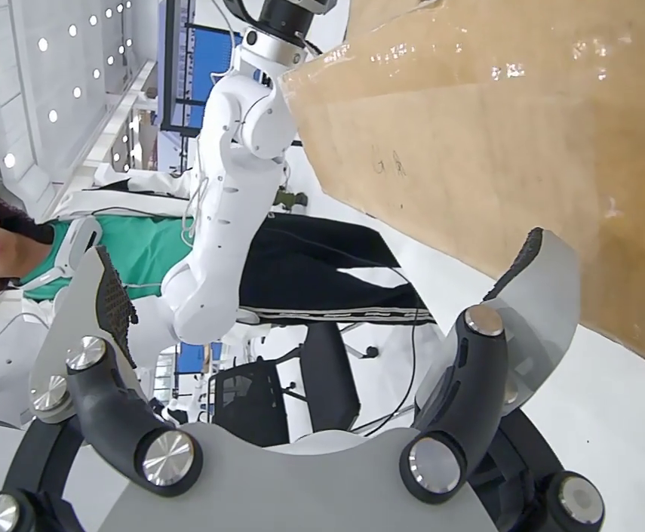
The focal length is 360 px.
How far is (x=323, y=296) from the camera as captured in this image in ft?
3.478

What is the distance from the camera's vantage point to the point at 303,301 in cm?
104.3

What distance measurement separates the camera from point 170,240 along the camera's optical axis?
855 millimetres

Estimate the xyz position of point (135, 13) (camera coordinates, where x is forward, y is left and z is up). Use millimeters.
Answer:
(5017, 2960, 3884)

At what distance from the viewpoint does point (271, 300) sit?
1010mm

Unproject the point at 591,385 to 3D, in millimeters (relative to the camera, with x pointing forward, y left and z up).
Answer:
(278, -201, -91)

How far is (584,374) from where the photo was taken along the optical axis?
0.929ft

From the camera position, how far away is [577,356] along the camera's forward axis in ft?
0.945

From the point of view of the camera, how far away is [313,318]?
1057 mm

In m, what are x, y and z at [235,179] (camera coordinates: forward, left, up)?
(0.410, 0.105, 0.097)

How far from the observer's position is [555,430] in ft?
1.010

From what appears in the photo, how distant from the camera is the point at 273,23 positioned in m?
0.349
